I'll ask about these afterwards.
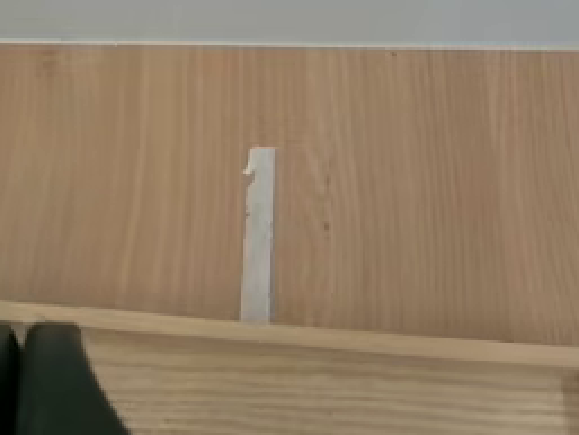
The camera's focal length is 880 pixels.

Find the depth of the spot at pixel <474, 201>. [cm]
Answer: 40.4 cm
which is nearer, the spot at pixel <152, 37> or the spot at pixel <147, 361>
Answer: the spot at pixel <147, 361>
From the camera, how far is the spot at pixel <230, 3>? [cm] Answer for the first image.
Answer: 41.2 cm
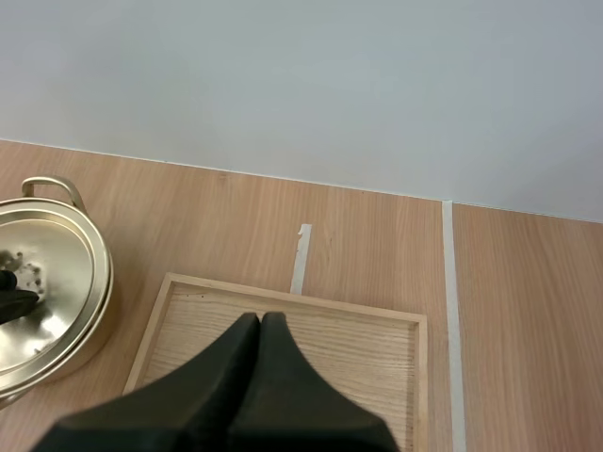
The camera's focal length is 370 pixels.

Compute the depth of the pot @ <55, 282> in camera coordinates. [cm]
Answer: 30.7 cm
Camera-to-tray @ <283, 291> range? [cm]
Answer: 38.5 cm
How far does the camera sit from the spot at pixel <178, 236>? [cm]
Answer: 41.3 cm
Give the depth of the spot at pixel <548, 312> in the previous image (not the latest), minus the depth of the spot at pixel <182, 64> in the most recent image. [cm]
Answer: 6.2 cm
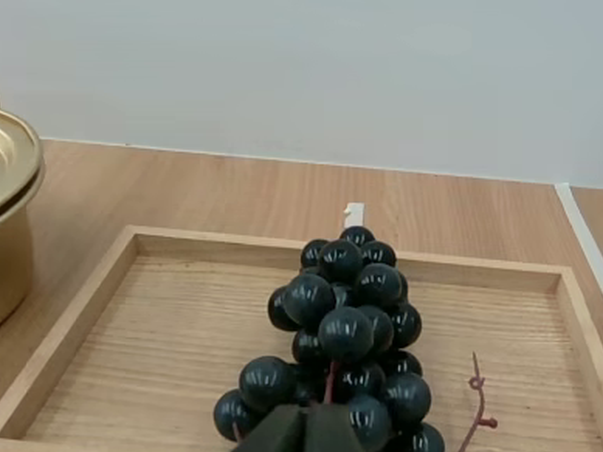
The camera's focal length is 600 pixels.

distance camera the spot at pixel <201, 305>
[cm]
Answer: 32.7 cm
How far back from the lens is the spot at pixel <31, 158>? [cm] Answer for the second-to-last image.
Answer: 45.7 cm
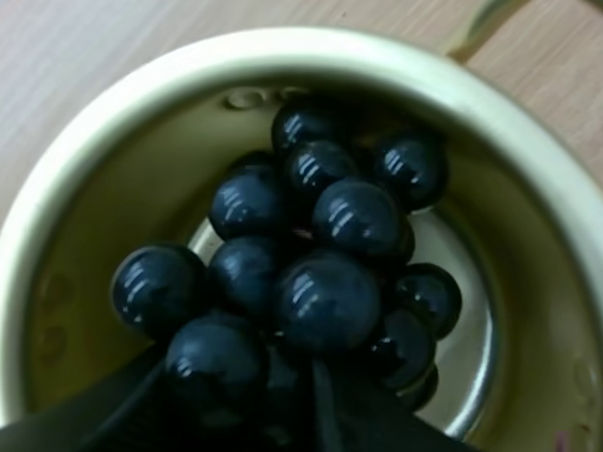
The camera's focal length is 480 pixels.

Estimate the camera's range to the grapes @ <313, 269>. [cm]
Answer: 9.9 cm
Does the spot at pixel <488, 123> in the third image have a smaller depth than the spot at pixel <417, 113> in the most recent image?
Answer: nope
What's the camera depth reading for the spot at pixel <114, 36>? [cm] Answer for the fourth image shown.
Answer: 20.5 cm
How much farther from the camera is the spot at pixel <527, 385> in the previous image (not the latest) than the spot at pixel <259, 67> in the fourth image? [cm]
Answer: 16.3 cm
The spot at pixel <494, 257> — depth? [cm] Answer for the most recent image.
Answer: 15.5 cm
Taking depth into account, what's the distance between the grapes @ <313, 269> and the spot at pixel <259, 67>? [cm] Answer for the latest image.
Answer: 5.0 cm
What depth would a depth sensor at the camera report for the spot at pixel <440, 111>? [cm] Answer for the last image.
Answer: 10.3 cm
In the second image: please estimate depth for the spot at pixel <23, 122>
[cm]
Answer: 43.1 cm
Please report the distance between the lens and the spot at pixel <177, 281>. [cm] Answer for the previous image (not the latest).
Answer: 34.5 cm
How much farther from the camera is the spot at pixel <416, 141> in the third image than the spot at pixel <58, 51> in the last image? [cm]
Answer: 26.2 cm
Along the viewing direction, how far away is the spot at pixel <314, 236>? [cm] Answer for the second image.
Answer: 41.7 cm
